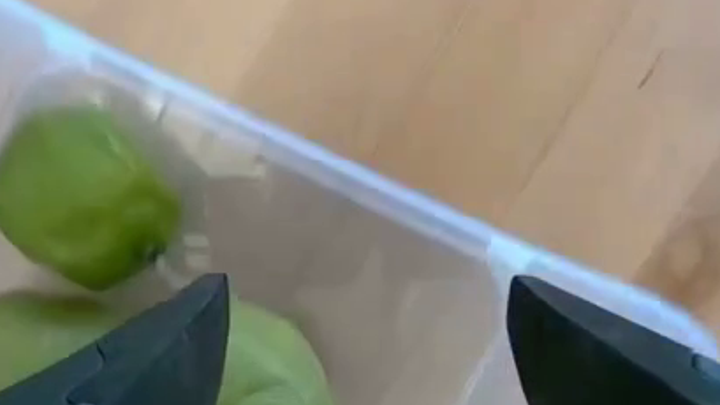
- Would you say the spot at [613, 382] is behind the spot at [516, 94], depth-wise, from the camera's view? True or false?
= false
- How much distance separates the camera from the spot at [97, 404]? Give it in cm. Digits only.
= 6.0
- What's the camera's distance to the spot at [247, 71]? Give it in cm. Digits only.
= 17.4
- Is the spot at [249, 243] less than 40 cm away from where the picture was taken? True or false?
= true
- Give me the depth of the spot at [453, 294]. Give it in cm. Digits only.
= 19.1
